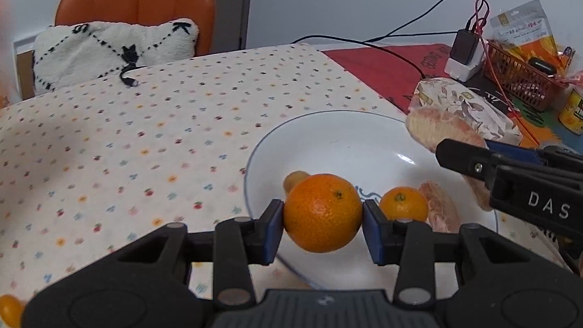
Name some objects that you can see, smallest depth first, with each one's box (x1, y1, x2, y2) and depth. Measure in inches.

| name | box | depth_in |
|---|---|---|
| white plate | [245, 110, 497, 297] | 12.0 |
| brown woven basket | [485, 41, 565, 111] | 21.8 |

